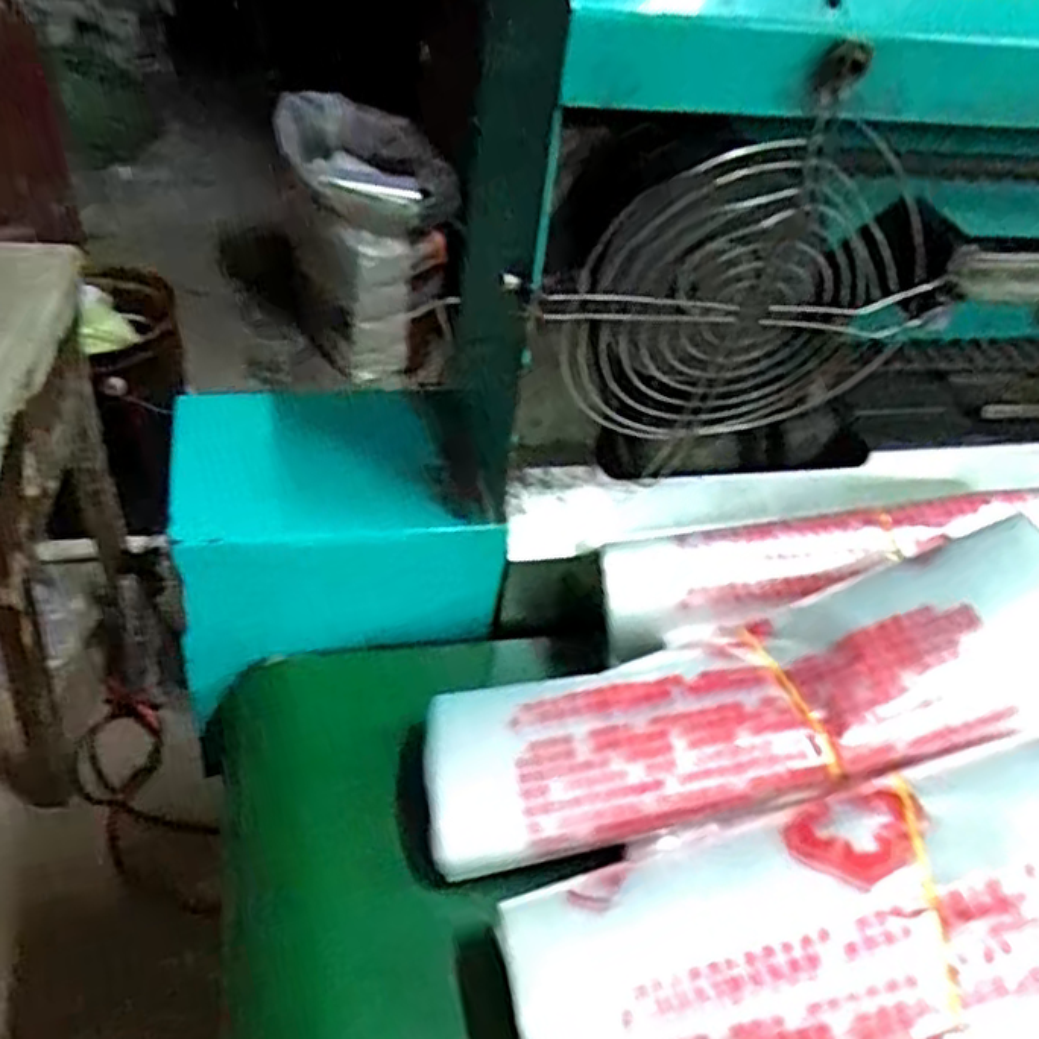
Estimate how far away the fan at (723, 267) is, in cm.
42.8
